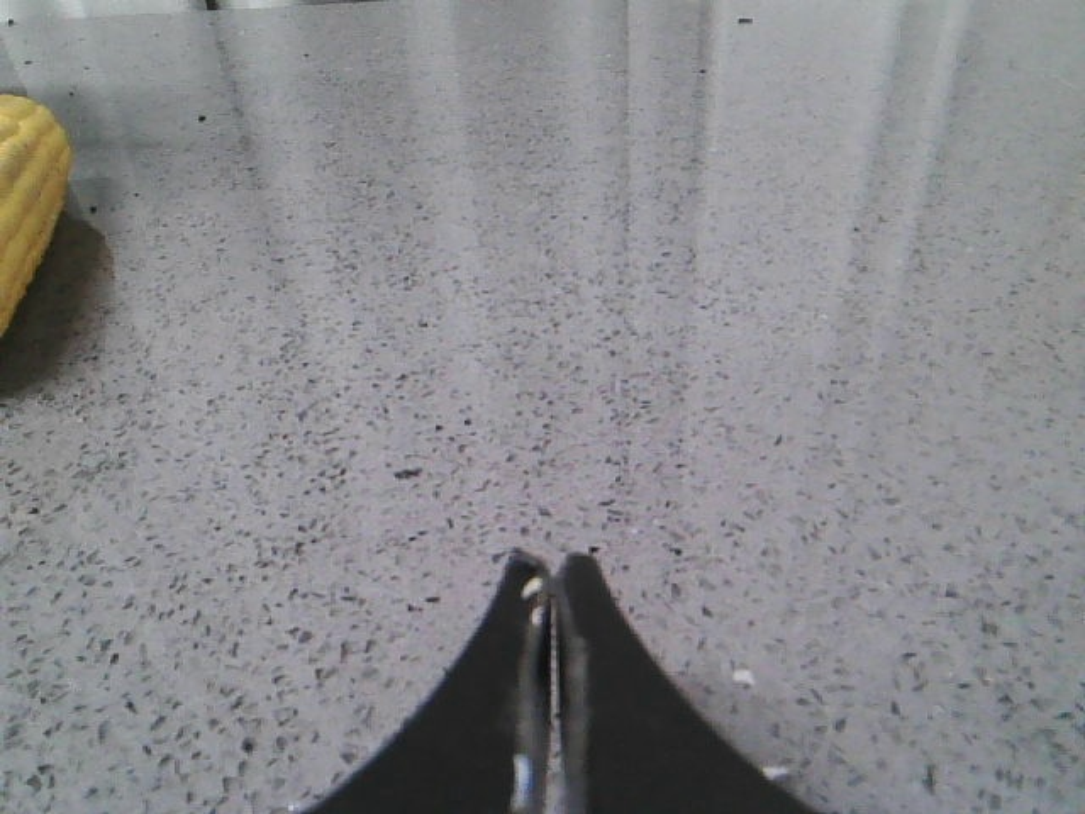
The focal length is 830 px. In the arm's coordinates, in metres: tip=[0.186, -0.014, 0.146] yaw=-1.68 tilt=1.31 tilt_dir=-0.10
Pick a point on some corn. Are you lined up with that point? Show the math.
Corn: pixel (36, 151)
Where the gripper would land, going straight down: (568, 759)
Offset right in the picture ≈ -0.168 m
Offset up in the picture ≈ 0.200 m
Picture right, in the arm's axes = (cos(yaw), sin(yaw)) = (cos(-1.68), sin(-1.68)) = (-0.109, -0.994)
Picture up, in the arm's axes = (-sin(yaw), cos(yaw)) = (0.994, -0.109)
Move = offset right × picture right + offset up × picture up = -0.168 × (-0.109, -0.994) + 0.200 × (0.994, -0.109) = (0.217, 0.145) m
New position = tip + move = (0.186, -0.014) + (0.217, 0.145) = (0.403, 0.131) m
Length of the move = √(0.217² + 0.145²) = 0.261 m
Lined up (within 0.02 m)? 0.261 ≥ 0.02, so no
